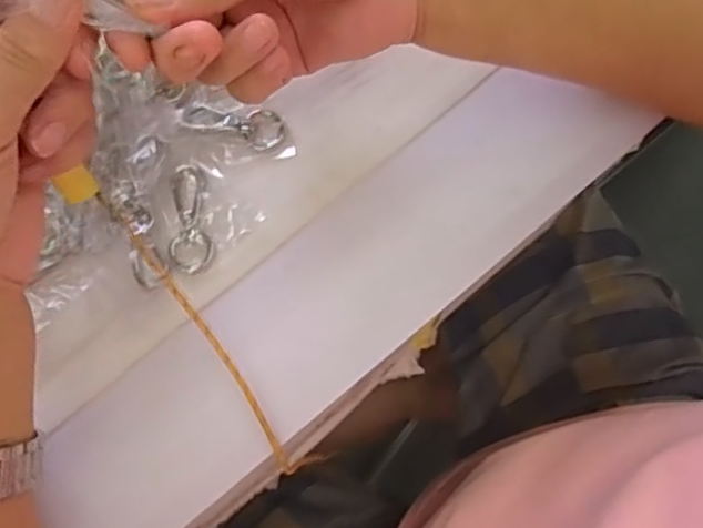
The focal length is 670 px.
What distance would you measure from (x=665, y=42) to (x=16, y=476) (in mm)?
342

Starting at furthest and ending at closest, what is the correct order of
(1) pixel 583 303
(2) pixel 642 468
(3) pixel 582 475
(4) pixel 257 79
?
(1) pixel 583 303
(3) pixel 582 475
(2) pixel 642 468
(4) pixel 257 79

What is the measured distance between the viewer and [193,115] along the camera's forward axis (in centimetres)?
36.3

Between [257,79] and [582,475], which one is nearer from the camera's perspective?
[257,79]

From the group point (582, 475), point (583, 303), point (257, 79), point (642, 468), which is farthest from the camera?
point (583, 303)

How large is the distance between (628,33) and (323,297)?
19.2 centimetres

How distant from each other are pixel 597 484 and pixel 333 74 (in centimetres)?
25.3

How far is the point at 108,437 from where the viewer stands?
0.33m

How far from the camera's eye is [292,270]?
1.153ft

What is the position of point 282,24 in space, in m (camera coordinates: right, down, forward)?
(-0.033, -0.113, 0.318)

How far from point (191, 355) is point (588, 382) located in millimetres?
322

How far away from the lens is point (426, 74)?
1.214 ft

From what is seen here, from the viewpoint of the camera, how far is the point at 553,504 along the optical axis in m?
0.34

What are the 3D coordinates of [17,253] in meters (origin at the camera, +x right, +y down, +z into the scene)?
(-0.142, -0.004, 0.286)

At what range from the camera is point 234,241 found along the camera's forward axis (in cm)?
34.9

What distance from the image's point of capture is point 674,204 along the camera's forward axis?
115.8 centimetres

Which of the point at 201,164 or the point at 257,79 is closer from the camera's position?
the point at 257,79

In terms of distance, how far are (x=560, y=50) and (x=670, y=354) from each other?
1.003 ft

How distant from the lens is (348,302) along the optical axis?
352 mm

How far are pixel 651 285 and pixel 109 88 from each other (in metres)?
0.45

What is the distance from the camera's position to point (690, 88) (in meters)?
0.33

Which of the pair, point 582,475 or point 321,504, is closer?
point 582,475

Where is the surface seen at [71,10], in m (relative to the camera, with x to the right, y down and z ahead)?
(-0.105, -0.095, 0.252)
